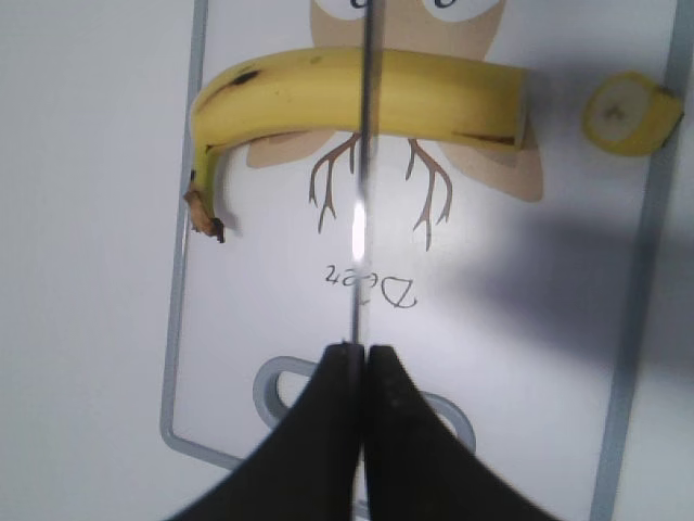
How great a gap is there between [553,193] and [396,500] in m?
0.180

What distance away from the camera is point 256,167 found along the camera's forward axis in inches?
10.63

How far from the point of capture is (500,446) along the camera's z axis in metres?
0.236

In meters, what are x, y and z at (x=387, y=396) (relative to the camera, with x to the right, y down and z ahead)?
(0.007, 0.027, 0.093)

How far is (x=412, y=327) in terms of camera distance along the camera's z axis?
0.247m

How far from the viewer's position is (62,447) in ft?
1.129

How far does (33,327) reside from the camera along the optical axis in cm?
34.4

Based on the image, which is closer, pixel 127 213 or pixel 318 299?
pixel 318 299

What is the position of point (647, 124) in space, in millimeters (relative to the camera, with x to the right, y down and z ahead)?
(114, -45, 206)

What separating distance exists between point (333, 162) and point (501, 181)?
7.8 cm

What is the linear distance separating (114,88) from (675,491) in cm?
33.6

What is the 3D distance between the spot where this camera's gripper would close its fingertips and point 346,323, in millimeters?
139

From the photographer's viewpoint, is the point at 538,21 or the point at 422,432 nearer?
the point at 422,432

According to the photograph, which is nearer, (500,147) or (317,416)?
(317,416)

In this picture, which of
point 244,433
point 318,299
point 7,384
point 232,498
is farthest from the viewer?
point 7,384

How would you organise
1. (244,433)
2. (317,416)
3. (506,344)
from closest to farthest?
(317,416), (506,344), (244,433)

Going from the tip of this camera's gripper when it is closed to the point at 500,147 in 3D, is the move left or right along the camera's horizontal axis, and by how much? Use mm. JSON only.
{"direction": "right", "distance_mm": 54}

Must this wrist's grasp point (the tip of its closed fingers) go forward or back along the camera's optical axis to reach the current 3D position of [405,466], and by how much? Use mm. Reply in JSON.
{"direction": "back", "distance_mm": 47}

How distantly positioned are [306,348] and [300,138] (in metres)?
0.105

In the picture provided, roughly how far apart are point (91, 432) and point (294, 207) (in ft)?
0.661

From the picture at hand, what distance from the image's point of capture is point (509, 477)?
0.774ft

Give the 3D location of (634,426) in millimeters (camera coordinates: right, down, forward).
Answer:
(117, 75, 221)

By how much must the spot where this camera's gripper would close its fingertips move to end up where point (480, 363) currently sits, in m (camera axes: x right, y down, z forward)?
(0.056, 0.021, 0.116)

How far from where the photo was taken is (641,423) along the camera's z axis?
220mm

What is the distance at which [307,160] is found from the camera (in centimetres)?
25.9

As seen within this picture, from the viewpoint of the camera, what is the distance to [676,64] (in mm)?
203

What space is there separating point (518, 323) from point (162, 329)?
0.196 m
